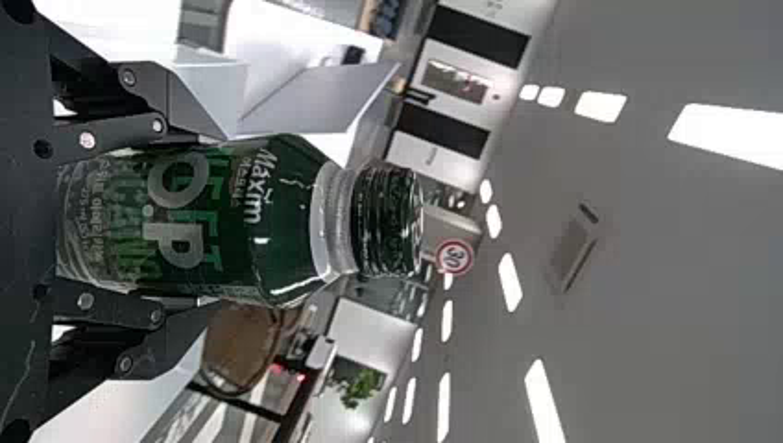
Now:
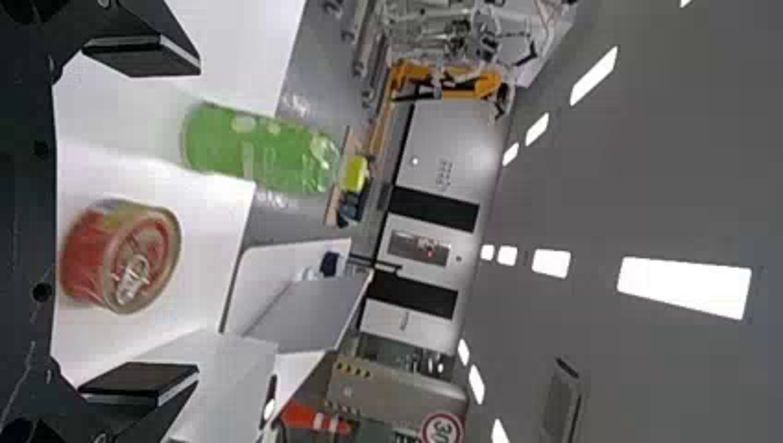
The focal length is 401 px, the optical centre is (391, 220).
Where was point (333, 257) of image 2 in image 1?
[357, 52]
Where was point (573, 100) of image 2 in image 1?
out of view
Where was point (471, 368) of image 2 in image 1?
[491, 206]
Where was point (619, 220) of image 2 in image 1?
[698, 59]
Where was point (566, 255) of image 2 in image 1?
[619, 99]
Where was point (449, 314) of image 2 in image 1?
[477, 154]
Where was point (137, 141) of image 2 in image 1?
out of view
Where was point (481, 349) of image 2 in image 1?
[504, 188]
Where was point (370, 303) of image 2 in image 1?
[399, 135]
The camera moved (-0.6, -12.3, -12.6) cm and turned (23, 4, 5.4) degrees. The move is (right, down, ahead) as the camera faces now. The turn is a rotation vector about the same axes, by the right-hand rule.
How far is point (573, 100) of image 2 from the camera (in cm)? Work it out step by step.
In image 1: out of view, so can't triangulate
Estimated depth ≈ 543.2 cm
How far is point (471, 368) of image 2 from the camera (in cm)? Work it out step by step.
In image 1: (491, 206)
Lens distortion: small
Without the rotation = (491, 206) rotated by (-23, -4, -5.4) degrees = (473, 364)
Shift in y = 364 − 368 = -4 px, too small to triangulate
Estimated depth ≈ 711.1 cm
